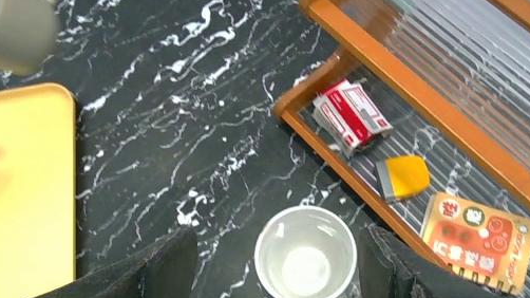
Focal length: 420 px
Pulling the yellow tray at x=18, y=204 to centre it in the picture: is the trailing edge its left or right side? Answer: left
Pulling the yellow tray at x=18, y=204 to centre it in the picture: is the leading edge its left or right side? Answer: right
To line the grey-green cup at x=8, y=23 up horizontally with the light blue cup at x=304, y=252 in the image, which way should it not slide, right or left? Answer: left
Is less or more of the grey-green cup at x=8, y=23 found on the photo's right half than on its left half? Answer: less
